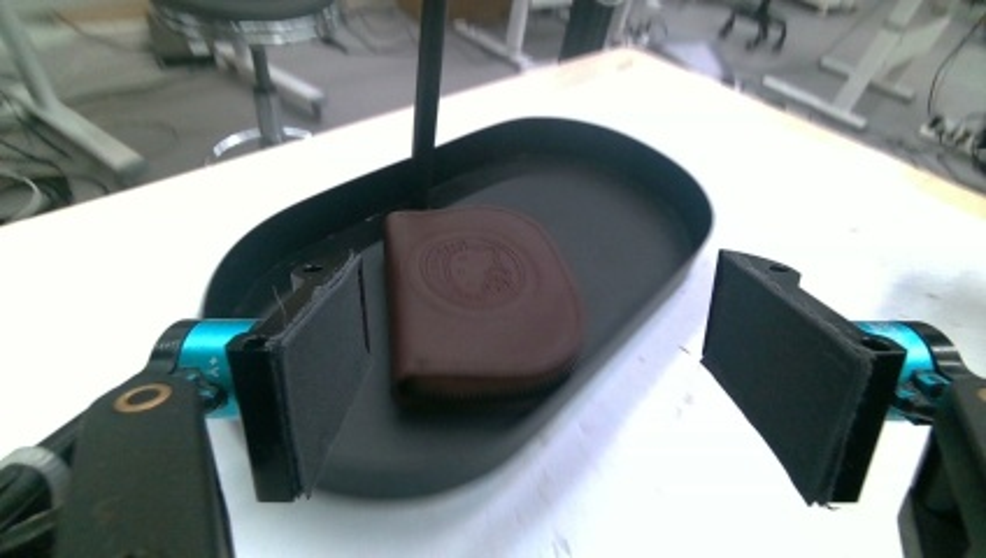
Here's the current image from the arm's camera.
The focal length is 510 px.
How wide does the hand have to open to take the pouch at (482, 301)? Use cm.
8.5 centimeters

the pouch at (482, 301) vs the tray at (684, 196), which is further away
The tray

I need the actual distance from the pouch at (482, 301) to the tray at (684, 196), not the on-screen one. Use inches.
7.0 inches

